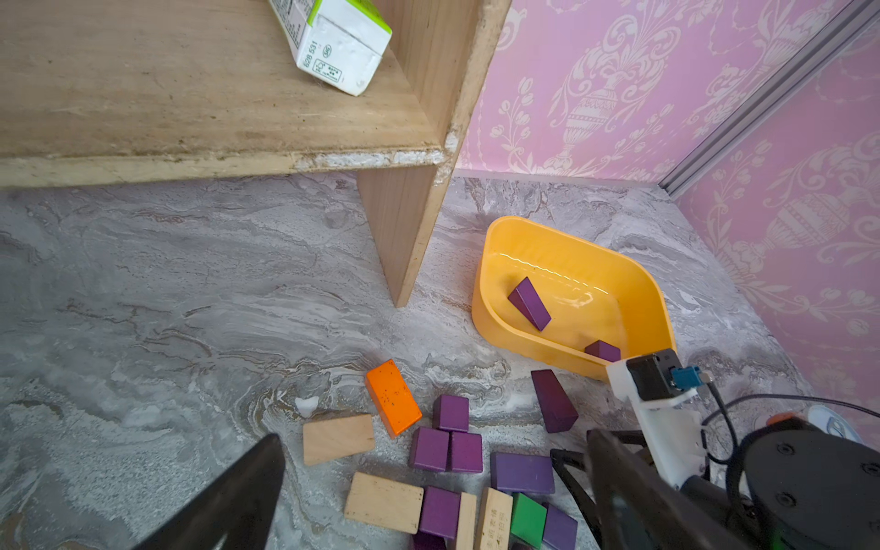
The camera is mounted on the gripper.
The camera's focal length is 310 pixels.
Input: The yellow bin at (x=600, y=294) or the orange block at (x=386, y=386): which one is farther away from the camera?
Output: the yellow bin
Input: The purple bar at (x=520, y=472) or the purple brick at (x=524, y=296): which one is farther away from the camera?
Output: the purple brick
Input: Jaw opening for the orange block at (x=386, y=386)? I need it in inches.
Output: 1.3 in
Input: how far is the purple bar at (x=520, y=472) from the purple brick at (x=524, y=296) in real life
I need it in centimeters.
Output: 18.6 cm
